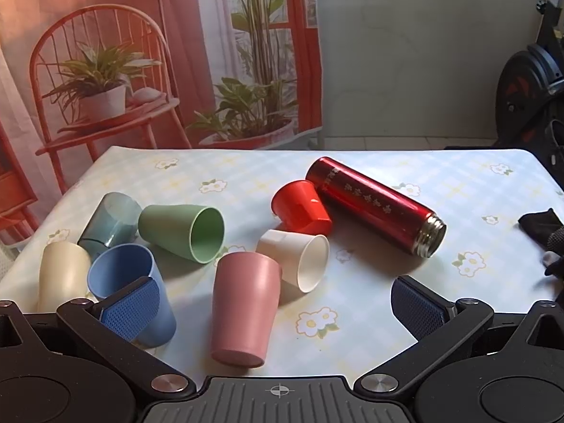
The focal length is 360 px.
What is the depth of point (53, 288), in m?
0.36
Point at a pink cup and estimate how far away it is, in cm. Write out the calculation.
Position in the image: (248, 278)
Edge pixels: (212, 305), (275, 313)
Size in pixels = √((275 - 212)² + (313 - 305)²) = 64 px
Actual size ≈ 6.2 cm
Depth = focal length · actual size / size in pixels = 360 · 6.2 / 64 = 34.9 cm
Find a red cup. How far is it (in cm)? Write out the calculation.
Position in the image: (295, 203)
Edge pixels: (282, 221), (320, 202)
Size in pixels = √((320 - 282)² + (221 - 202)²) = 42 px
Actual size ≈ 5.4 cm
Depth = focal length · actual size / size in pixels = 360 · 5.4 / 42 = 46.3 cm
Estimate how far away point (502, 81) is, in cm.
119.0
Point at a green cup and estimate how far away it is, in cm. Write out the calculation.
Position in the image: (192, 231)
Edge pixels: (177, 255), (184, 204)
Size in pixels = √((184 - 177)² + (255 - 204)²) = 51 px
Actual size ≈ 6.2 cm
Depth = focal length · actual size / size in pixels = 360 · 6.2 / 51 = 43.8 cm
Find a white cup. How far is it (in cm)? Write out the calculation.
Position in the image: (301, 254)
Edge pixels: (288, 283), (294, 232)
Size in pixels = √((294 - 288)² + (283 - 232)²) = 51 px
Actual size ≈ 5.5 cm
Depth = focal length · actual size / size in pixels = 360 · 5.5 / 51 = 38.8 cm
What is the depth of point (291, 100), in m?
1.19
